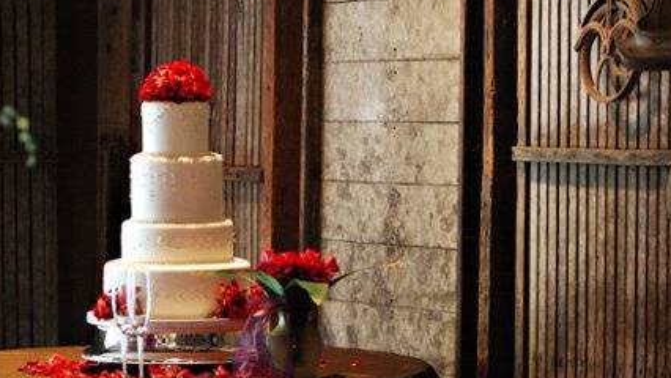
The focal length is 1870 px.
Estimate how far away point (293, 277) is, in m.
6.40
